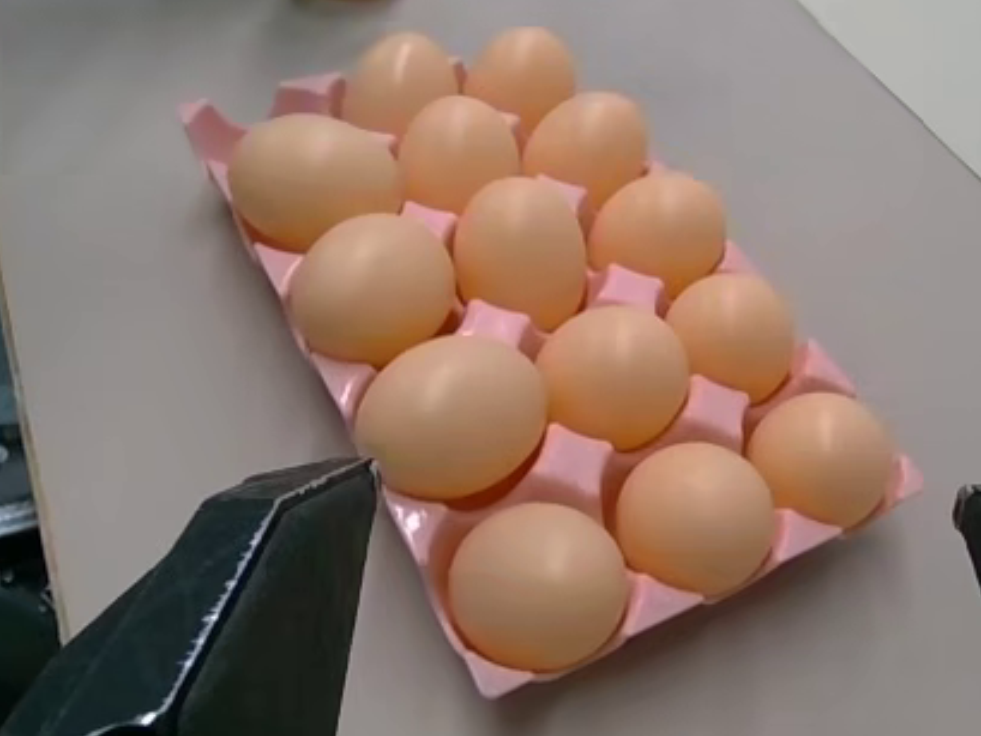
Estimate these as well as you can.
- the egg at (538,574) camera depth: 21.1cm
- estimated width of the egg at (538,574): 4.2cm
